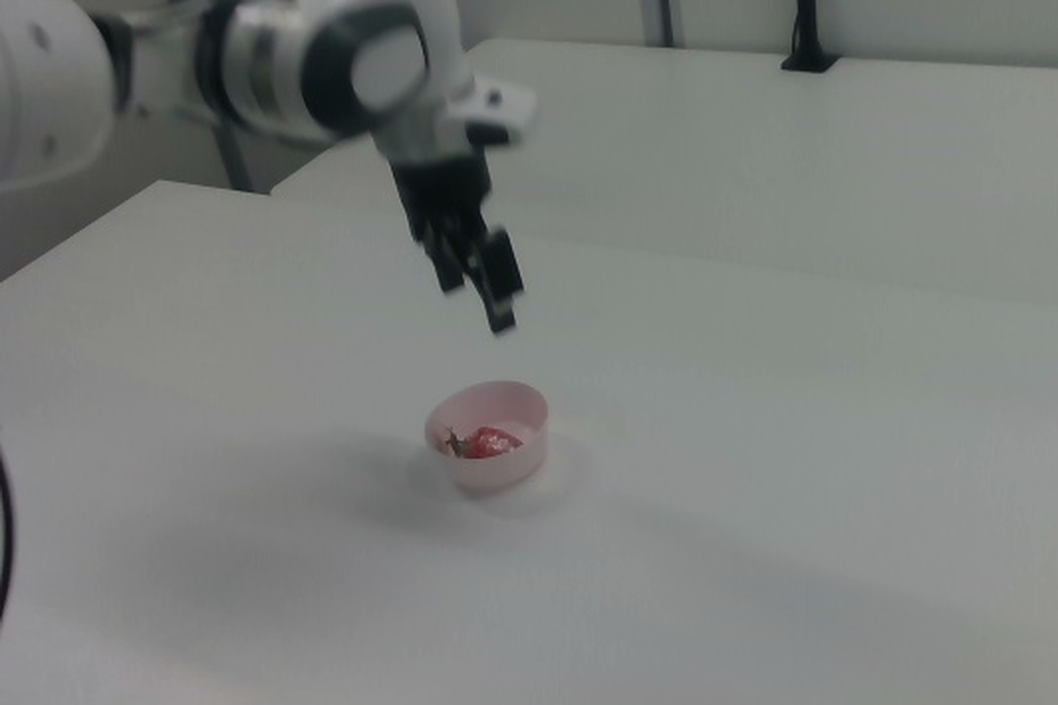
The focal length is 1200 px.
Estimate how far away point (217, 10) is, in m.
0.832
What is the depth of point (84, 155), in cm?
64.3
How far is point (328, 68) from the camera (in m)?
0.789
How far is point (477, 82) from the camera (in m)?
0.933
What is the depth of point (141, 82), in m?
0.797
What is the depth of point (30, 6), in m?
0.612
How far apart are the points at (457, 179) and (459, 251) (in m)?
0.067
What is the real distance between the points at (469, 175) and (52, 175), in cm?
36.1
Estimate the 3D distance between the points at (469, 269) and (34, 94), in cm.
42.3
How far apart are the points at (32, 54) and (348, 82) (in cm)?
22.7
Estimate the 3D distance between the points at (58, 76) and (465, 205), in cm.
38.2
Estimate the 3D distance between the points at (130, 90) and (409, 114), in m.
0.195
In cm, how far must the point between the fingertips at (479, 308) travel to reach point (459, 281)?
4.5
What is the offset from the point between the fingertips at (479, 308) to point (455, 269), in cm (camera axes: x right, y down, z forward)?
-2.4, -3.5, 2.2
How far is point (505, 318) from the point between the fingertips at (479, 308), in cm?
5.9
